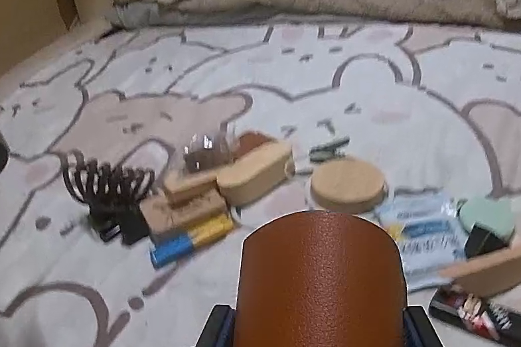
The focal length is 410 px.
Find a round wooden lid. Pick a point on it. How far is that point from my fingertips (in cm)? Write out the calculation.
Where the fingertips would meet: at (322, 325), depth ≈ 12.9 cm
Round wooden lid: at (346, 184), depth ≈ 36.1 cm
Forward = object depth − fingertip depth = 36.1 − 12.9 = 23.2 cm
Right of the fingertips ≈ 2.3 cm
Down from the fingertips ≈ -6.1 cm
Straight-line distance = √(forward² + right² + down²) = √(23.2² + 2.3² + (-6.1)²) = 24.1 cm
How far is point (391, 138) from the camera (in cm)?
43.7
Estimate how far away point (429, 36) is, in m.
0.674
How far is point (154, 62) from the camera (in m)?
0.704
